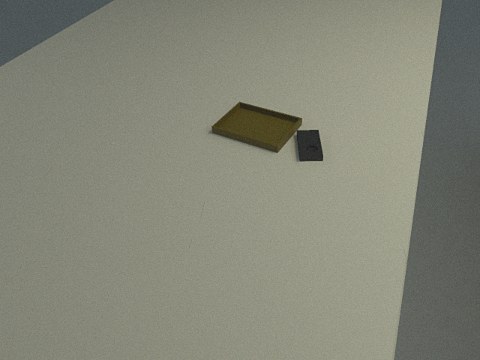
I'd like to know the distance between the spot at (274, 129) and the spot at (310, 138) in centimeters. 6
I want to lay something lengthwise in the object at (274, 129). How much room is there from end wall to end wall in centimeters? 11
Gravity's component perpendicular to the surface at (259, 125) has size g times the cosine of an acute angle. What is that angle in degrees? 0
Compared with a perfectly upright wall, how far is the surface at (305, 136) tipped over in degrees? 90
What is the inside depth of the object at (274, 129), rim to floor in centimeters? 1
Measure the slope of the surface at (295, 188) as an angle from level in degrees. 0
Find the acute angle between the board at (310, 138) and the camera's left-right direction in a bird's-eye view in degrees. 88
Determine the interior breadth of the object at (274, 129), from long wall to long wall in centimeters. 8
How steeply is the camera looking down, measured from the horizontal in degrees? 40
